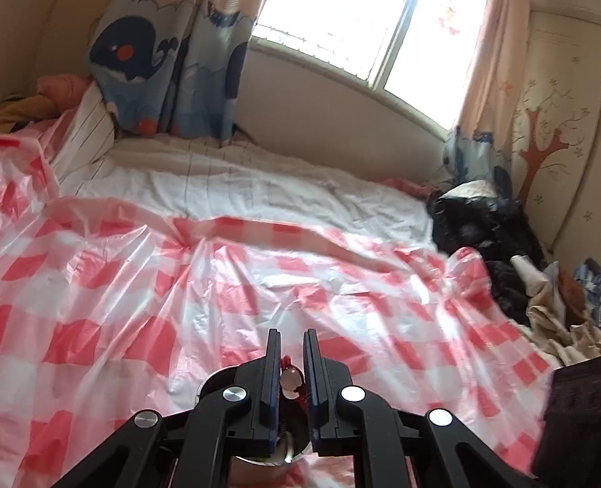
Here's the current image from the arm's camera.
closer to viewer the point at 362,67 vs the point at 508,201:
the point at 508,201
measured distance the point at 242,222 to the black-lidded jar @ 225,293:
not in this picture
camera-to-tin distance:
8.0 in
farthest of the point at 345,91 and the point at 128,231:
the point at 345,91
